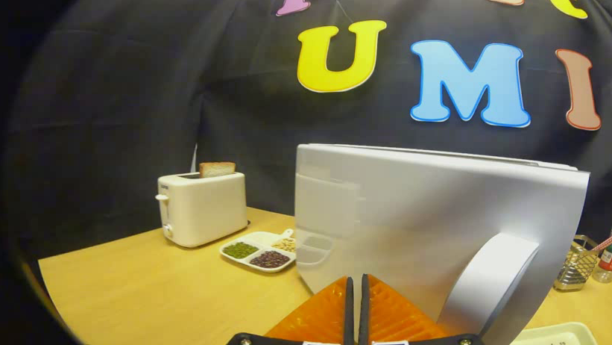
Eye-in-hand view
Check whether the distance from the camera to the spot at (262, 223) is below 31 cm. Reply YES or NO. NO
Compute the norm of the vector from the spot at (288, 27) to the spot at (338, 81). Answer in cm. about 39.3 cm
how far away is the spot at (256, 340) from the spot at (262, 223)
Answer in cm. about 64.4 cm
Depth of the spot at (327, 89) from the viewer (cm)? about 71.3 cm
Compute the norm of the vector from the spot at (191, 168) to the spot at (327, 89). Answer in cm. about 67.3 cm
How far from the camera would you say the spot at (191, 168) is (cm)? about 98.1 cm
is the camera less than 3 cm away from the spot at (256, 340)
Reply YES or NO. NO
